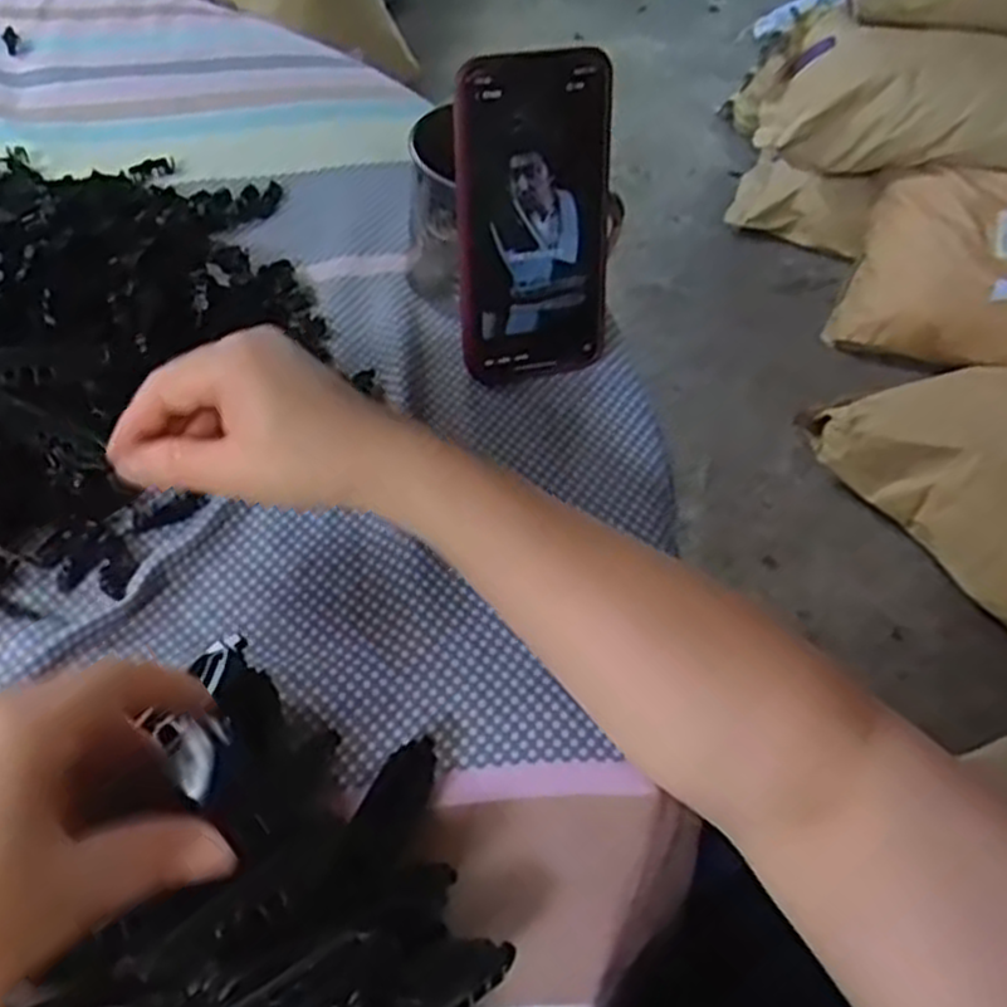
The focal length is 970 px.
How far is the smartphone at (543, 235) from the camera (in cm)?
48.2
